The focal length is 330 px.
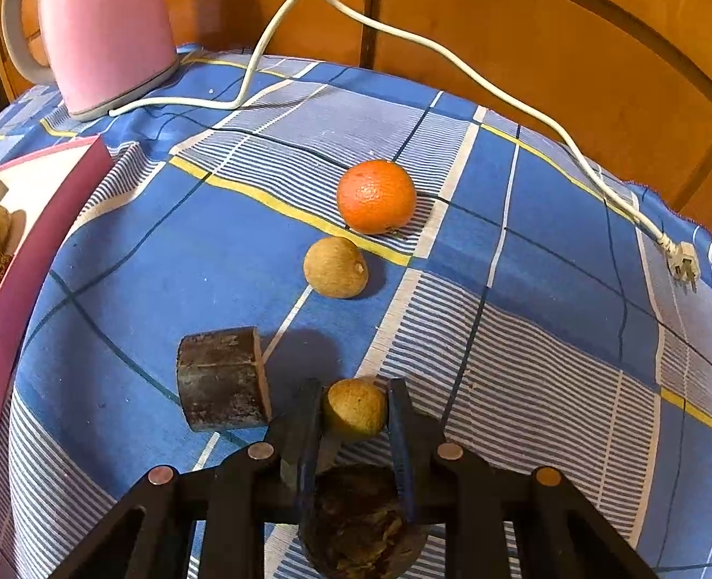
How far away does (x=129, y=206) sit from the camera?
6.30 inches

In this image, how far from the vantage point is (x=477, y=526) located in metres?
0.050

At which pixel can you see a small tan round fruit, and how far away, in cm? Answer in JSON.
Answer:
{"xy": [354, 406], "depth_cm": 10.5}

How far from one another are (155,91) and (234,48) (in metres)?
0.146

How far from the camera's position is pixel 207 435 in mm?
108

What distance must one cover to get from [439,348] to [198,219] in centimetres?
13.9

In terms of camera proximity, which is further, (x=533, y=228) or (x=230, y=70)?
(x=230, y=70)

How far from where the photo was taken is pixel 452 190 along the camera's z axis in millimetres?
186

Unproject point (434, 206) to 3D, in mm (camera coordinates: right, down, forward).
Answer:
(44, -46, 178)

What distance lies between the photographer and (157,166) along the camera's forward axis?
0.586 feet

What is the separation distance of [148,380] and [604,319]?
0.235m

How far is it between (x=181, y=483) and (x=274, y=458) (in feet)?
0.086

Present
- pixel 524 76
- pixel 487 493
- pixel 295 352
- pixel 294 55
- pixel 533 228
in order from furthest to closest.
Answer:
pixel 294 55 → pixel 524 76 → pixel 533 228 → pixel 295 352 → pixel 487 493

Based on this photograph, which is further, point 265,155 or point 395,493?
point 265,155

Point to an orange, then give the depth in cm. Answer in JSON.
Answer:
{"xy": [376, 197], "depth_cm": 14.4}

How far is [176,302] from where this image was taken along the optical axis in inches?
5.35

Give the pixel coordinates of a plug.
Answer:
(681,261)

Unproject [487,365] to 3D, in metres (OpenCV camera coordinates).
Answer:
(0.058, 0.033, 0.135)

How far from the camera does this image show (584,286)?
0.161 meters

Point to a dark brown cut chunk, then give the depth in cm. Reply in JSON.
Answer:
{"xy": [222, 379], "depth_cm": 9.0}

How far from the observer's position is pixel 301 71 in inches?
10.72

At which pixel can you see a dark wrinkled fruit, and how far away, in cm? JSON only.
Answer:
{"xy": [361, 533], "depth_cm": 7.8}
